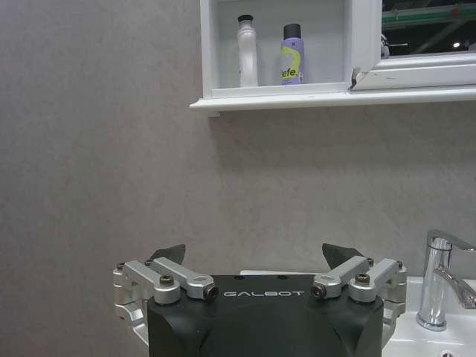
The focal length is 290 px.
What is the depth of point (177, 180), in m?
0.674
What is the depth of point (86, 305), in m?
0.754
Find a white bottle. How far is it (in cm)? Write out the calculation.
Location: (247, 51)
Opposite edges: (245, 15), (248, 86)
Apparent span = sqrt((248 - 245)^2 + (86 - 15)^2) = 71 px
Real span ≈ 13.8 cm
Distance = focal length * real span / apparent span = 290 * 13.8 / 71 = 56.4 cm
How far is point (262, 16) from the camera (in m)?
0.635
